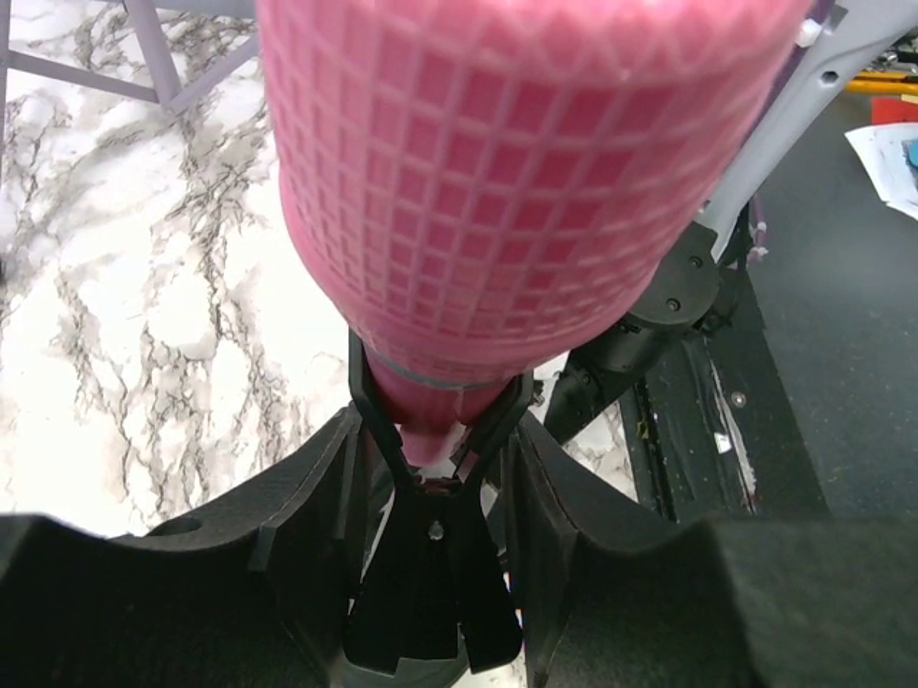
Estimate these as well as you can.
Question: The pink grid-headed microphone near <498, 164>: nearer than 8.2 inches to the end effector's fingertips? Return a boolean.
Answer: True

